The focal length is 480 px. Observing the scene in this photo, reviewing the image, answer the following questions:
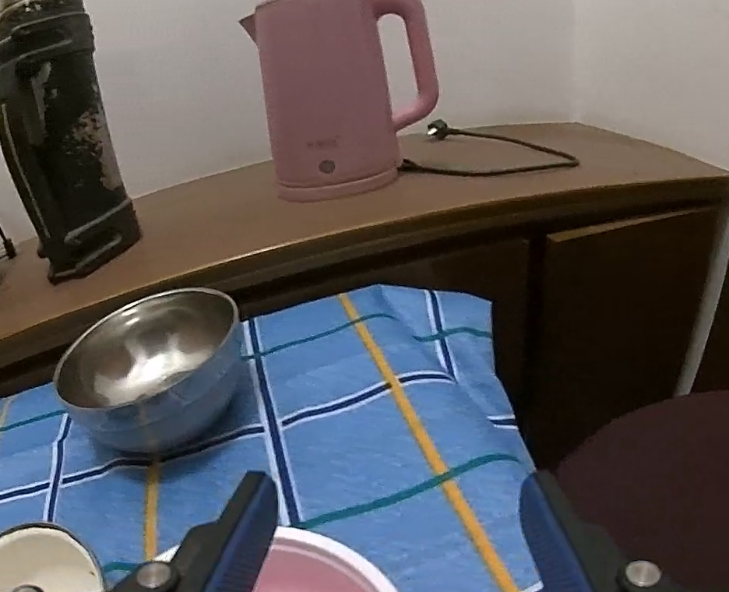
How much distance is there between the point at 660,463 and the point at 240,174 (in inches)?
25.75

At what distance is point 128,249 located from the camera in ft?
1.548

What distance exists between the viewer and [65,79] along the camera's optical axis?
14.44 inches

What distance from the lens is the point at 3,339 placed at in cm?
34.8

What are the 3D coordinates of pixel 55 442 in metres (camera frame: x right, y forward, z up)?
(-0.228, 0.283, -0.097)

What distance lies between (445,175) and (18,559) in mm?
522

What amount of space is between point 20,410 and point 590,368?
63.7 centimetres

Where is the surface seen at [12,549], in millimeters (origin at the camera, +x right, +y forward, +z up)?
(-174, 159, -113)

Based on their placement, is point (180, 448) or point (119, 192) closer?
point (180, 448)

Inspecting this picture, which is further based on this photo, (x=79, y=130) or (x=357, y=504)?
(x=79, y=130)

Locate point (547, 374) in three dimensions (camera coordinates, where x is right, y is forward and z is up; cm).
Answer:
(21.8, 53.4, -9.0)

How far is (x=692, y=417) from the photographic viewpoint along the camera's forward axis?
0.385m

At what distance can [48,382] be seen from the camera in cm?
37.4

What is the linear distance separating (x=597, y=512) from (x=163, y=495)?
12.55 inches

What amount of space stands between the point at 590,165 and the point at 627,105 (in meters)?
0.294

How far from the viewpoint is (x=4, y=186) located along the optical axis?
2.021 ft

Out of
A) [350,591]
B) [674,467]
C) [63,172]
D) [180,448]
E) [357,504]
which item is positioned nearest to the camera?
[350,591]

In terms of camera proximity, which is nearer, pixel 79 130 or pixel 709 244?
pixel 79 130

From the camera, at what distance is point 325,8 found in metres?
0.421

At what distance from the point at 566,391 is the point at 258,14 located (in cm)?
57.6

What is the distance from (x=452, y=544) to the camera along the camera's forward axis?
0.626 feet

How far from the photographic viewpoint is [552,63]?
799 millimetres

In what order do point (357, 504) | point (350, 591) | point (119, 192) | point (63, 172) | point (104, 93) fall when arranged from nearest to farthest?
point (350, 591)
point (357, 504)
point (63, 172)
point (119, 192)
point (104, 93)
